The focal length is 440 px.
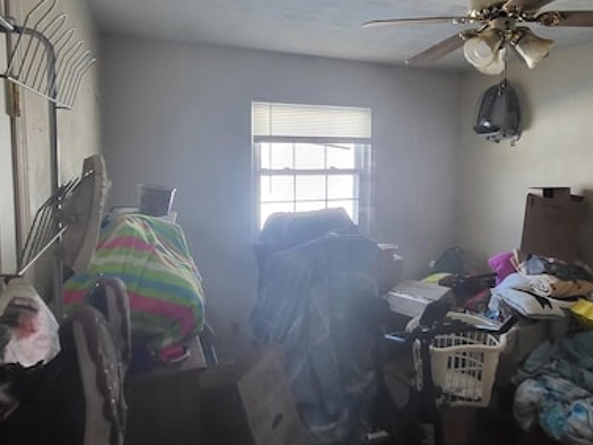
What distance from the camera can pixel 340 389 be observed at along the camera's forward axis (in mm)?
2418

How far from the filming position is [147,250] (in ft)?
4.92

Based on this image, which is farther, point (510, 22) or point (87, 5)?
point (87, 5)

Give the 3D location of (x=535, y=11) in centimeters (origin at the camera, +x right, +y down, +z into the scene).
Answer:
(86, -76, 139)

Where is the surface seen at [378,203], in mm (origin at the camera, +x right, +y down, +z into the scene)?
(769, -178, 3941)

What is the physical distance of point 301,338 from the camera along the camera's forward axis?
244cm

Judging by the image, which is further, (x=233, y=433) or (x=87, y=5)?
(x=87, y=5)

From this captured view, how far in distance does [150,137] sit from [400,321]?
219cm

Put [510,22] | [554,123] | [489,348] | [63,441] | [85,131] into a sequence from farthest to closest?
1. [554,123]
2. [85,131]
3. [489,348]
4. [510,22]
5. [63,441]

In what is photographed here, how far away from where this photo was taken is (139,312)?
1.43 m

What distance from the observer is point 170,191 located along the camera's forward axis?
221cm

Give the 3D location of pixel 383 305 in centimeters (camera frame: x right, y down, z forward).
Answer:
(50, 47, 246)

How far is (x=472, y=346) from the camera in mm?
1867

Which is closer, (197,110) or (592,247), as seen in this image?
(592,247)

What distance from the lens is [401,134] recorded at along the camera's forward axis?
3904 millimetres

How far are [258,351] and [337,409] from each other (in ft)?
1.86

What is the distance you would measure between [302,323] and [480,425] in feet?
4.60

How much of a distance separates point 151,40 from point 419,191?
2530 mm

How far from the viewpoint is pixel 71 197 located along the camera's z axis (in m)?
1.09

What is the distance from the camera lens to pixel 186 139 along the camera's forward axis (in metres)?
3.41

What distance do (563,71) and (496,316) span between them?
1.85 metres

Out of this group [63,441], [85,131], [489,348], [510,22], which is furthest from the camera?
[85,131]

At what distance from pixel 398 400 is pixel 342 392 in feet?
1.07
